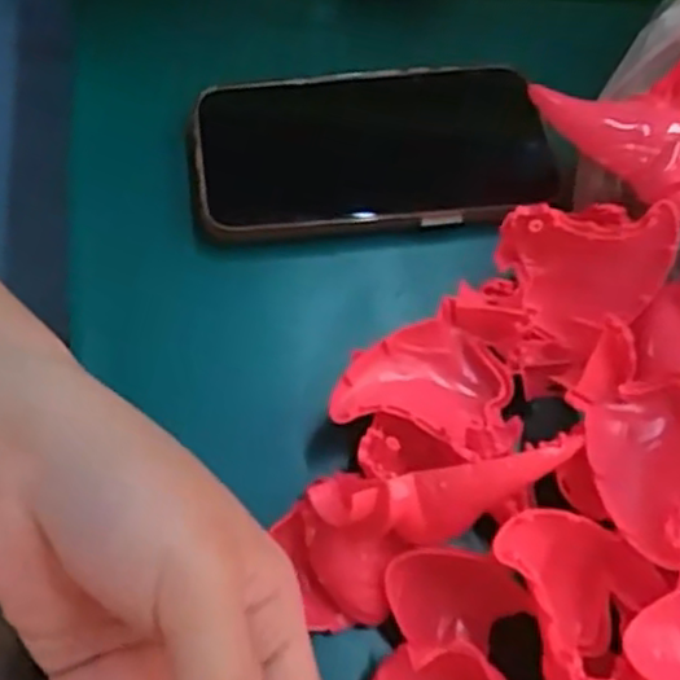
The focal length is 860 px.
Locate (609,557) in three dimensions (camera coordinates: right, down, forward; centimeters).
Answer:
(8.0, 6.4, 29.7)

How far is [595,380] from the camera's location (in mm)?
303

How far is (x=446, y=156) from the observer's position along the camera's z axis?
0.492 m

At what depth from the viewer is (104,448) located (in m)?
0.222

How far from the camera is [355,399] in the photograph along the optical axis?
301 millimetres

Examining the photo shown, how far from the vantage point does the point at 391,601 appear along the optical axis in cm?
29.3

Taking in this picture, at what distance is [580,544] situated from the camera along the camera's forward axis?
293 millimetres

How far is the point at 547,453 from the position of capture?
272 millimetres

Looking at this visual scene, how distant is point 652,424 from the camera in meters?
0.300

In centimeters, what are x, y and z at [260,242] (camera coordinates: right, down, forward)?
(-3.3, -4.1, 34.7)

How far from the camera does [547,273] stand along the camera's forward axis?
0.334 metres

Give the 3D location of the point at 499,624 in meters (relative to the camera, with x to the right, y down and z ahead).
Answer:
(0.048, 0.088, 0.303)
